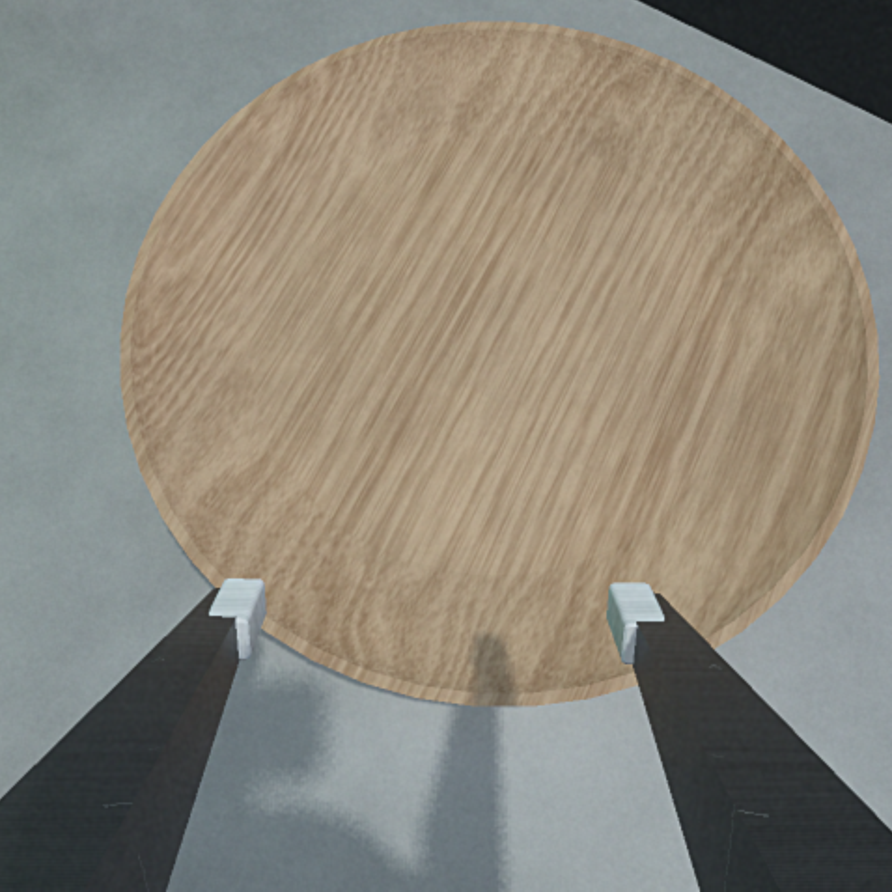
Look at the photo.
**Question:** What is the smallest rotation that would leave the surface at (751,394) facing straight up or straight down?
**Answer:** approx. 18 degrees

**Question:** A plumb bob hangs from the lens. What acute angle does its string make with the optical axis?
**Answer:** approx. 19 degrees

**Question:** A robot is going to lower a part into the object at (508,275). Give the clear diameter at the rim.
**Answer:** approx. 268 millimeters

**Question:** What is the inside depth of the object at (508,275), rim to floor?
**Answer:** approx. 19 millimeters

